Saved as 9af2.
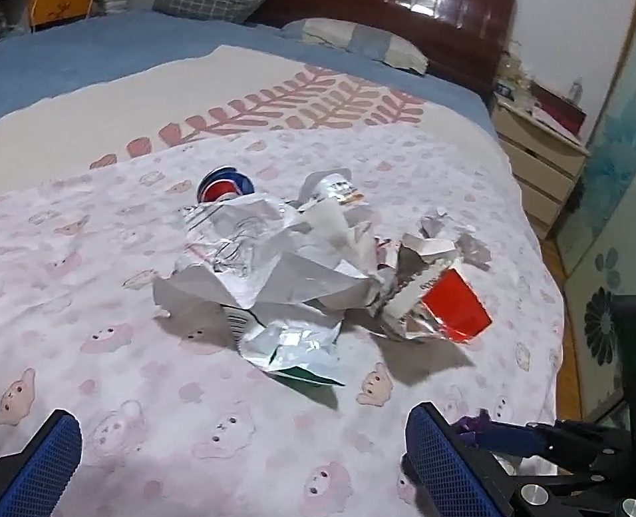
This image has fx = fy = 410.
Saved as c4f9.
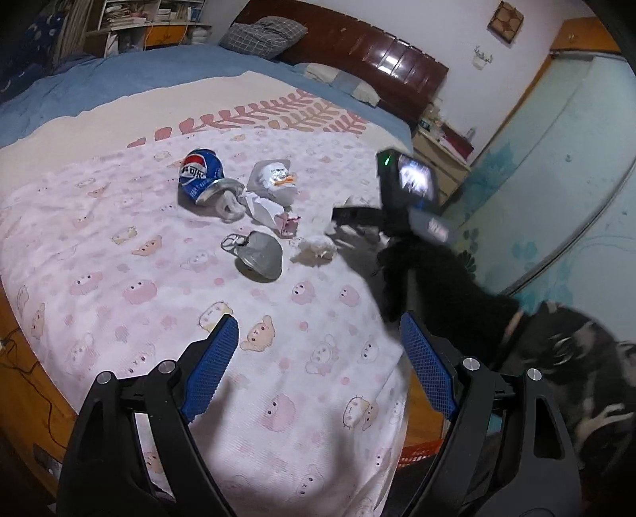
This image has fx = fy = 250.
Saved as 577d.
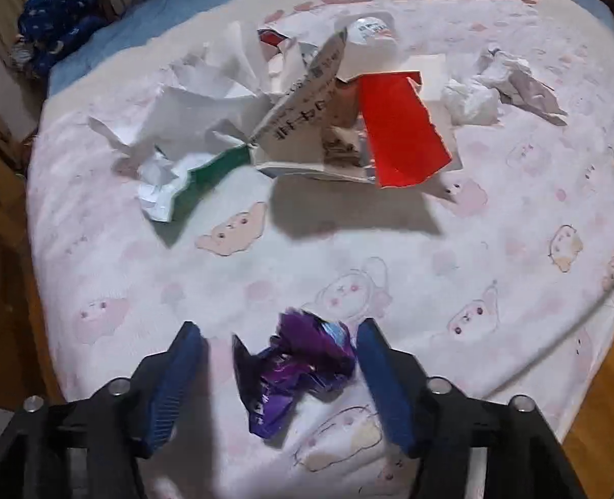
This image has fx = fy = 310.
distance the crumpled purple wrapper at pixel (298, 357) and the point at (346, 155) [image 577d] ~9.1 cm
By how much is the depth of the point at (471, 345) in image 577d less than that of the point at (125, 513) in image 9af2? 3.4 cm
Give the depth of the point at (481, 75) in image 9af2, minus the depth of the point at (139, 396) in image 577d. 159.5 cm
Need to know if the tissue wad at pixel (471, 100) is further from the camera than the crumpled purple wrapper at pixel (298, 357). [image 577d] Yes
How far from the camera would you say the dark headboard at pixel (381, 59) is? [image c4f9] ~130.8 cm
